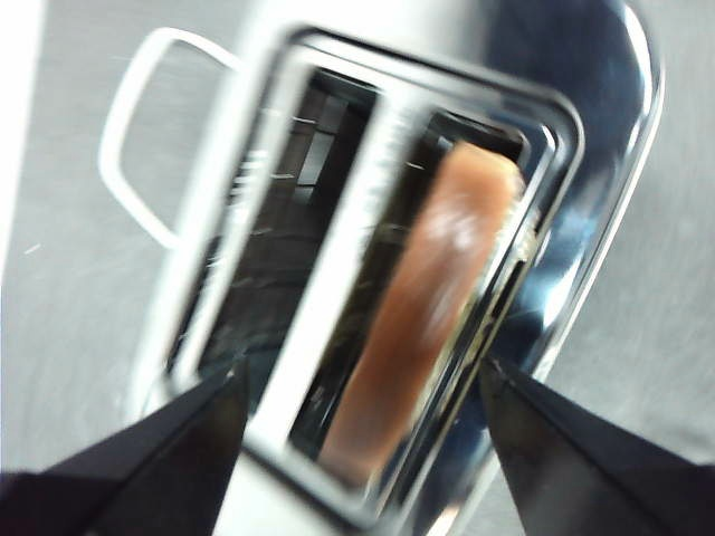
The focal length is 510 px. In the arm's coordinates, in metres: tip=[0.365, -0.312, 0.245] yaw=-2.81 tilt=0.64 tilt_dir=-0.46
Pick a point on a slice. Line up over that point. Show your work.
Slice: pixel (430, 302)
Going straight down, the gripper lands at: (384, 366)
Error right in the image ≈ 0.015 m
Error up in the image ≈ 0.018 m
Image right, in the arm's axes = (cos(yaw), sin(yaw)) = (cos(-2.81), sin(-2.81)) = (-0.946, -0.326)
Image up, in the arm's axes = (-sin(yaw), cos(yaw)) = (0.326, -0.946)
Move = error right × image right + error up × image up = 0.015 × (-0.946, -0.326) + 0.018 × (0.326, -0.946) = (-0.008, -0.022) m
New position = tip + move = (0.365, -0.312) + (-0.008, -0.022) = (0.357, -0.334) m
Length of the move = √((-0.008)² + (-0.022)²) = 0.023 m
Lined up before the move (within 0.02 m)? 0.023 ≥ 0.02, so no
